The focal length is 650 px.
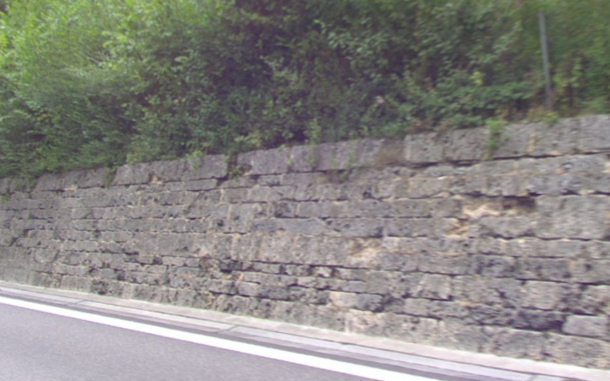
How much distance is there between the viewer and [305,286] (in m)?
8.01

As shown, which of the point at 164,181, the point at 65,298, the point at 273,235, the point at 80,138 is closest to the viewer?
the point at 273,235

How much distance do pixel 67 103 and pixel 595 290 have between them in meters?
11.0

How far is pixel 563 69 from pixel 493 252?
2101 mm

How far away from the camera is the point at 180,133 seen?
11133 mm

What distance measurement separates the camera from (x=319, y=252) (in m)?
8.01

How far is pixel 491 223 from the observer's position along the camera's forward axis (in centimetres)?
647

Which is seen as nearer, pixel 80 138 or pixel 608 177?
pixel 608 177

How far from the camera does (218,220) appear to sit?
31.4 ft

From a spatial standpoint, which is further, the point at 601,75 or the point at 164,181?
the point at 164,181

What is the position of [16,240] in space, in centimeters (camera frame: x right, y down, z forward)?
(-614, 103, 1433)

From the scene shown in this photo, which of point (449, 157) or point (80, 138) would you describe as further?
point (80, 138)

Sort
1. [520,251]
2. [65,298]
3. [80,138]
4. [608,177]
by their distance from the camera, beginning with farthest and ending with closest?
[80,138], [65,298], [520,251], [608,177]

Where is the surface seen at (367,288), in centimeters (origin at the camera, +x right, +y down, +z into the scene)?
(71, 107, 734)

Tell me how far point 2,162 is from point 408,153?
507 inches

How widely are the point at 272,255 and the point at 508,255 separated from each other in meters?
3.33

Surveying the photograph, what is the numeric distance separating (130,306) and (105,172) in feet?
10.6

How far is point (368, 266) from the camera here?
7.38m

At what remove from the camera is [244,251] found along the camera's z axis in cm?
897

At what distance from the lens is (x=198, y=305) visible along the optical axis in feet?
30.6

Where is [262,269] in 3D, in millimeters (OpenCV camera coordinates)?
(-550, 1017, 8612)

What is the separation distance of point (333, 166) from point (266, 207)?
1.24 metres

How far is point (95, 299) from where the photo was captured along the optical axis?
11.4 meters
